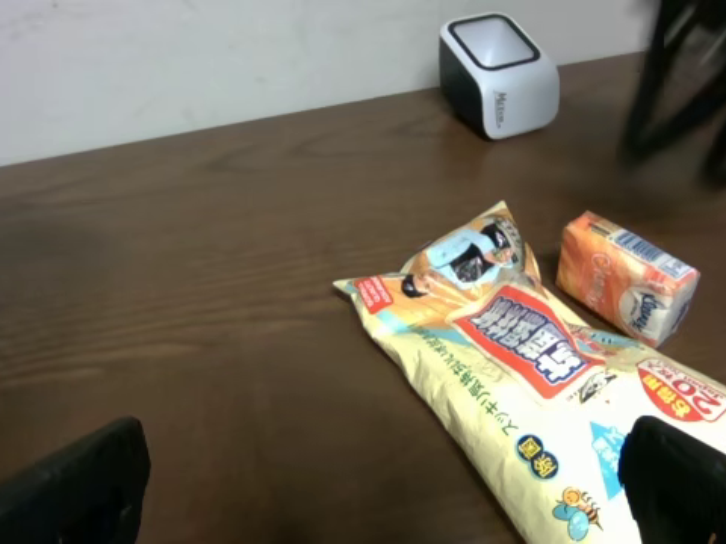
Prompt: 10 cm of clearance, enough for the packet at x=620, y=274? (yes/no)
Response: yes

